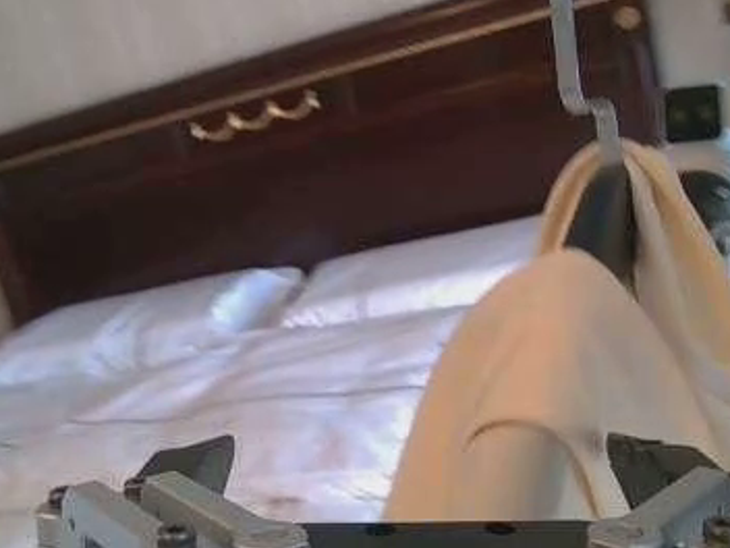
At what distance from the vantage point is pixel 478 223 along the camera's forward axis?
1.972m

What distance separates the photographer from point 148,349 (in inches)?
73.58

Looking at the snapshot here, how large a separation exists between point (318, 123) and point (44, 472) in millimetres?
1079

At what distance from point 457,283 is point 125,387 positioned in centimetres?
63.3

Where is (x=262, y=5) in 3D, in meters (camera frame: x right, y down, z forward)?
(-0.253, -0.664, 2.011)

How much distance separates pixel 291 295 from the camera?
2.023 m

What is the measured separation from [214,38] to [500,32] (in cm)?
73.6

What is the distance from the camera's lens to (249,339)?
155.0 cm

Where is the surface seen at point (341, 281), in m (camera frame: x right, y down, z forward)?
(-0.050, 0.015, 1.758)

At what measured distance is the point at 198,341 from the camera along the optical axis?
71.46 inches

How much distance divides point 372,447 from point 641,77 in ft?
3.699

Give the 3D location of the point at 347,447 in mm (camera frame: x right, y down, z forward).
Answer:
(-22, 221, 1049)

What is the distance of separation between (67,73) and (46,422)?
114.6 cm

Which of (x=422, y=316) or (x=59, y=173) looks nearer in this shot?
(x=422, y=316)

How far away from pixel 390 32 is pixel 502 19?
0.851ft

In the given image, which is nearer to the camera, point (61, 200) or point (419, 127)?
point (419, 127)

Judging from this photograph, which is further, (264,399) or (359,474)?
(264,399)

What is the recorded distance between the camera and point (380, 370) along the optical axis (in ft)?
3.977

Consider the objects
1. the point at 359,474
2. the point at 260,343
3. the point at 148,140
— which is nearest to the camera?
the point at 359,474

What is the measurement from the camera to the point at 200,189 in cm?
216.1

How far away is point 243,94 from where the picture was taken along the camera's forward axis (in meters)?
2.037

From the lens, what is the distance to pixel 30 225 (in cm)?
235.3

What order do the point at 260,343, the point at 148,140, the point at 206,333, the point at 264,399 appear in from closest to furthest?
the point at 264,399 → the point at 260,343 → the point at 206,333 → the point at 148,140
